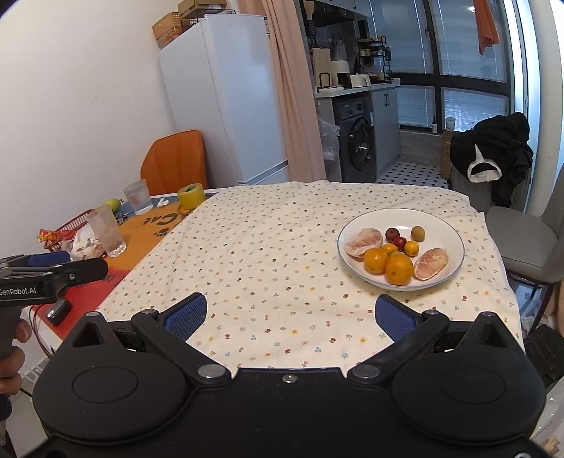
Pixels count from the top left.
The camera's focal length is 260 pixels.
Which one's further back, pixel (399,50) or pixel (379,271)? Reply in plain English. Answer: Pixel (399,50) is the more distant one.
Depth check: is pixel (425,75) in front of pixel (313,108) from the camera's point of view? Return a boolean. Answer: false
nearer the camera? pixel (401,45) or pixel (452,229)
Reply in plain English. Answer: pixel (452,229)
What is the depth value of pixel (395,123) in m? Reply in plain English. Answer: It's 2.42 m away.
